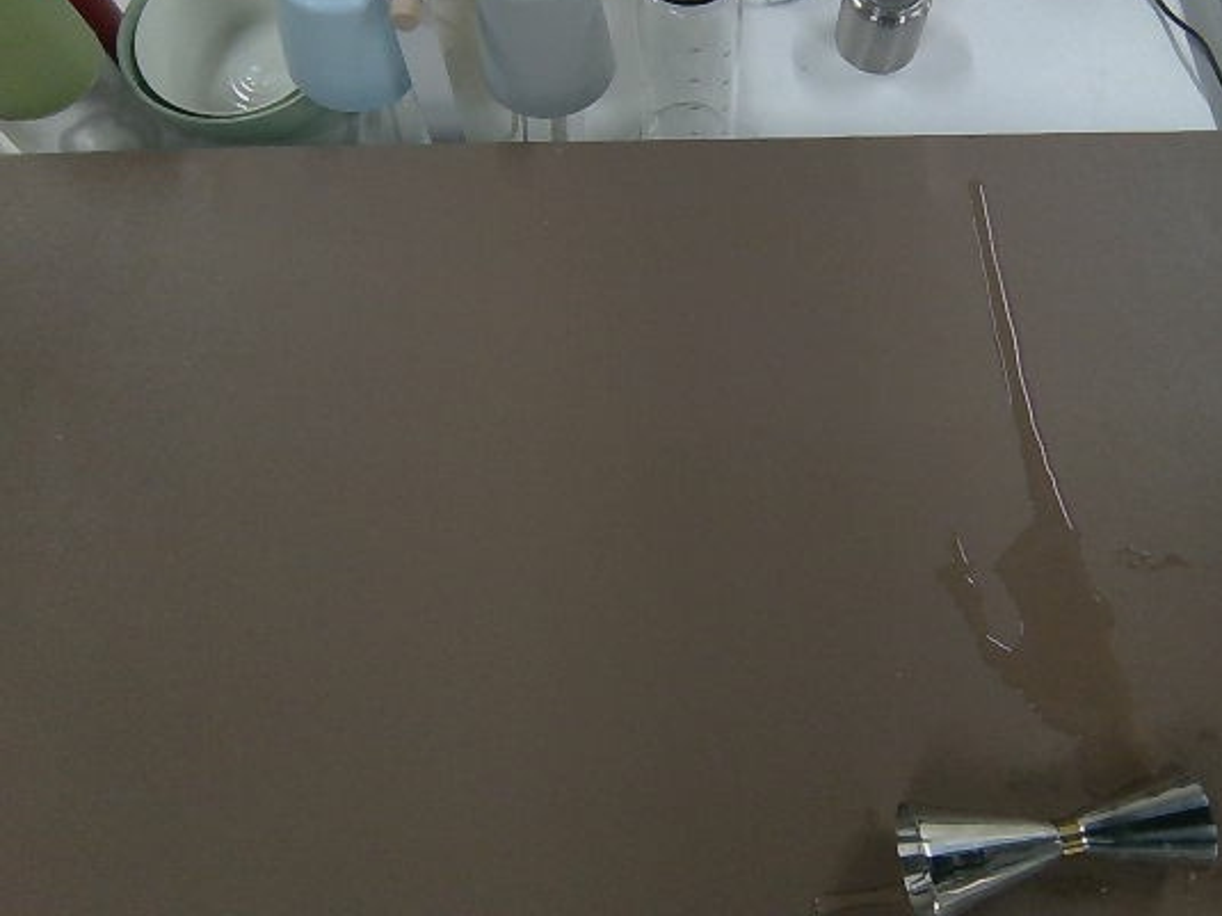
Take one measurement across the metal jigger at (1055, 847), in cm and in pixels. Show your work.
True size ≈ 12.7 cm
Opposite edges: (901, 862), (1215, 833)
Size in the image = √((1215 − 901)² + (862 − 833)²) = 315 px
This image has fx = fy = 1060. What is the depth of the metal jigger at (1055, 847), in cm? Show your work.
Depth = focal length × true size / size in the image = 1060 × 12.7 / 315 = 42.7 cm
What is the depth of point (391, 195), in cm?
53.9
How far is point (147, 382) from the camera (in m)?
0.498
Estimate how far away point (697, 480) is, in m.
0.494
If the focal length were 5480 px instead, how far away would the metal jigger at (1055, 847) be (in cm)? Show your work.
Depth = focal length × true size / size in the image = 5480 × 12.7 / 315 = 220.9 cm
